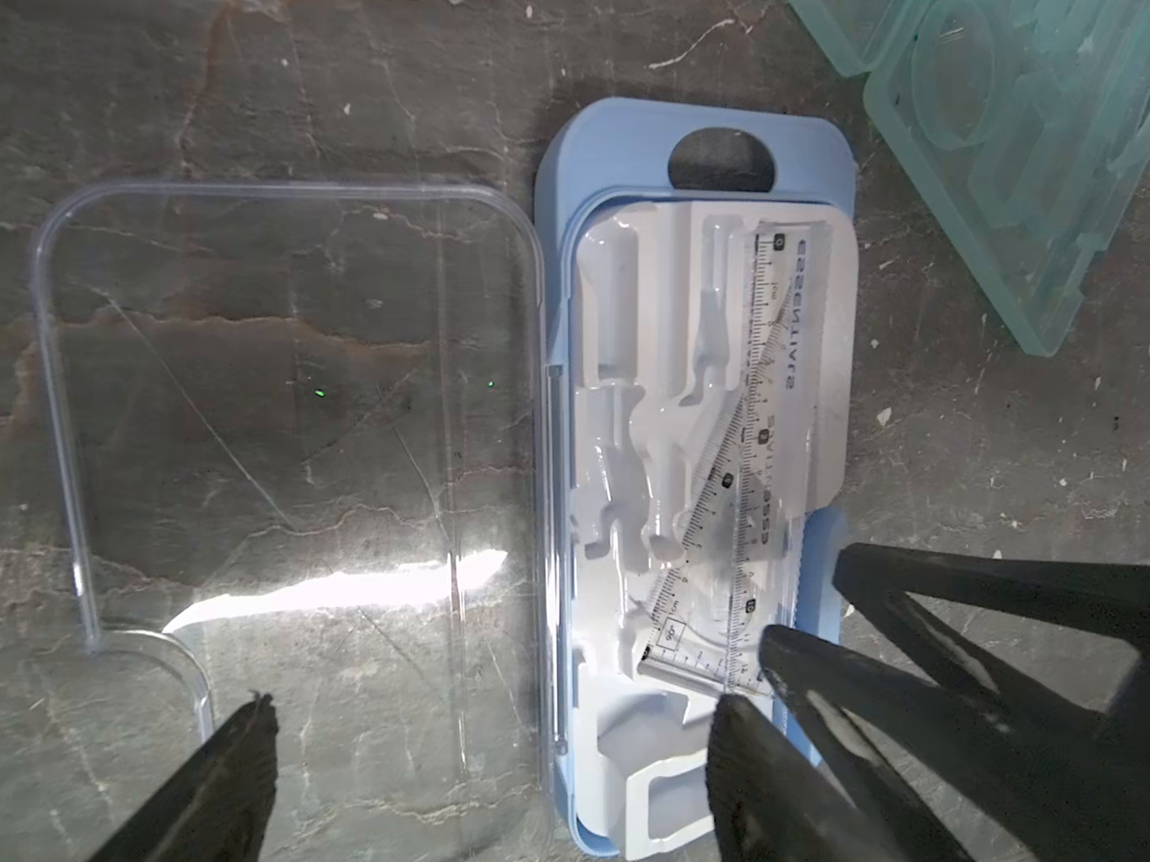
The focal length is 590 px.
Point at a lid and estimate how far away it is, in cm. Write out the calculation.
Position in the image: (288, 337)
Endpoints: (73, 567), (536, 556)
Size in the image = sqrt((536 - 73)^2 + (567 - 556)^2) = 463 px
Real size ≈ 11.0 cm
Depth = focal length * real size / size in the image = 590 * 11.0 / 463 = 14.0 cm
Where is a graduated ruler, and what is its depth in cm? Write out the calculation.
Position in the image: (725, 592)
Endpoints: (695, 690), (819, 267)
Size in the image = sqrt((819 - 695)^2 + (690 - 267)^2) = 441 px
Real size ≈ 12.2 cm
Depth = focal length * real size / size in the image = 590 * 12.2 / 441 = 16.3 cm
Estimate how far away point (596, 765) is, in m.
0.17
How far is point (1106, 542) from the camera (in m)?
0.31
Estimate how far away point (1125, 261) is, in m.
0.27
